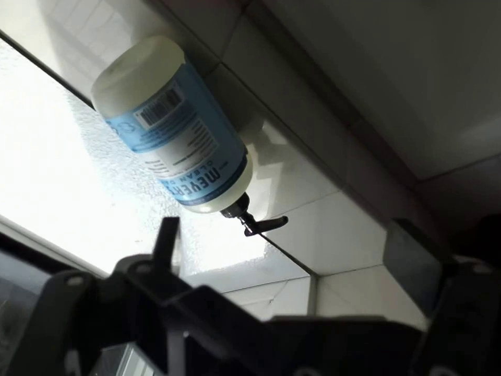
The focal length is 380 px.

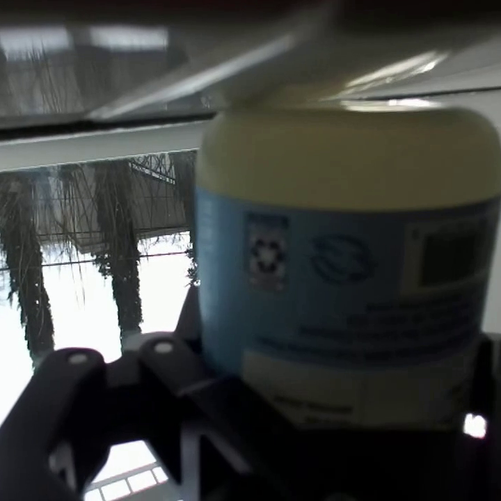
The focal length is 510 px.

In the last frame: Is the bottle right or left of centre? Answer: Right.
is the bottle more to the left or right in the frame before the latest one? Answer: Left.
